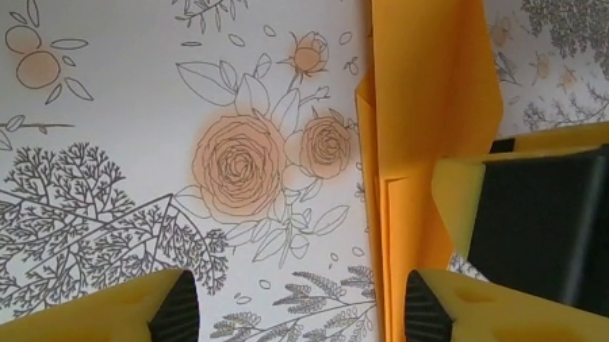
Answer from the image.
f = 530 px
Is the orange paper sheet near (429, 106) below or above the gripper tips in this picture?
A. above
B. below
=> A
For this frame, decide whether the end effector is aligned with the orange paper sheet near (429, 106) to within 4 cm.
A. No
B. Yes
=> A
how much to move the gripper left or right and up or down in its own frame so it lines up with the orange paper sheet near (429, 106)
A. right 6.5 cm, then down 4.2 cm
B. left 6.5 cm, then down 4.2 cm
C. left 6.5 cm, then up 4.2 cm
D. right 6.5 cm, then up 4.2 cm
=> A
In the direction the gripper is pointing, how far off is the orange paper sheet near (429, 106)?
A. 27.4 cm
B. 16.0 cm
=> B
